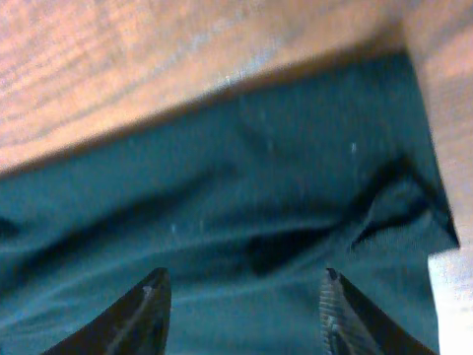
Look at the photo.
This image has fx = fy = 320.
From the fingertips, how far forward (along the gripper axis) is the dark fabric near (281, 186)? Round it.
Around 10 centimeters to go.

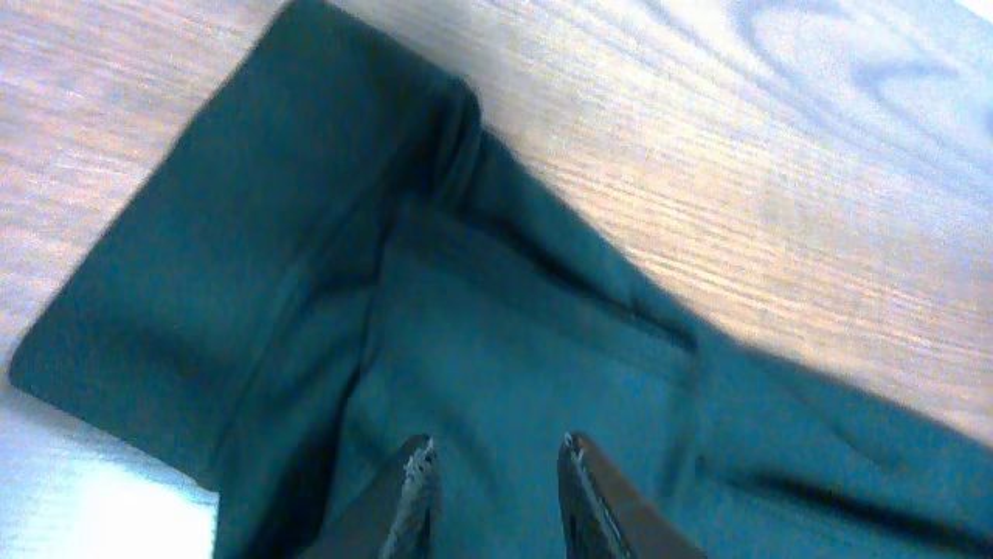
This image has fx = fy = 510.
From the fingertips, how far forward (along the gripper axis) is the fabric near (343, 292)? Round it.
Around 10 centimeters to go.

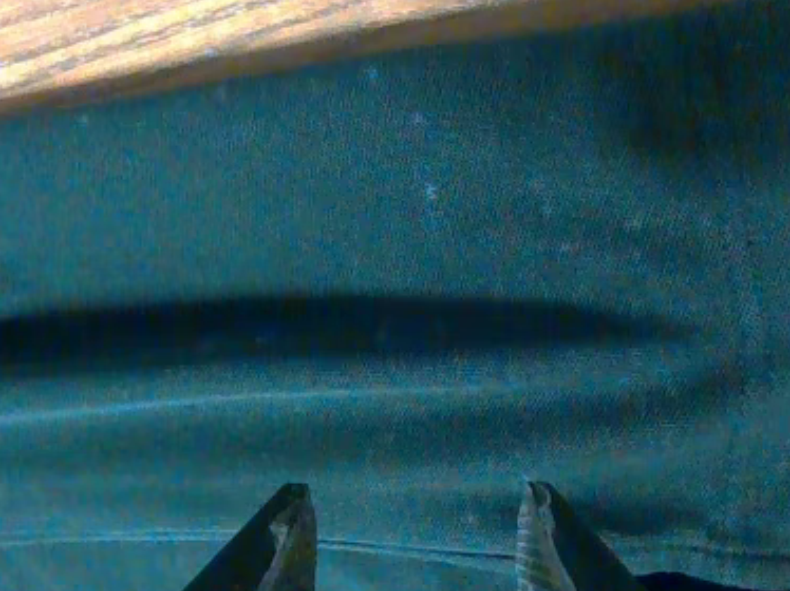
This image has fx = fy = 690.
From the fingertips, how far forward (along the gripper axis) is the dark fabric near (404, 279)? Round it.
Around 8 centimeters to go.

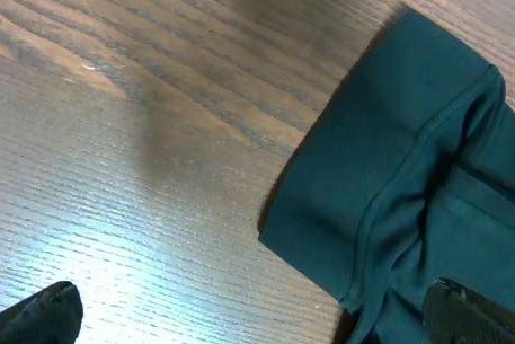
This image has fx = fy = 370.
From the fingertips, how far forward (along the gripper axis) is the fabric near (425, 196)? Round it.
Around 14 centimeters to go.

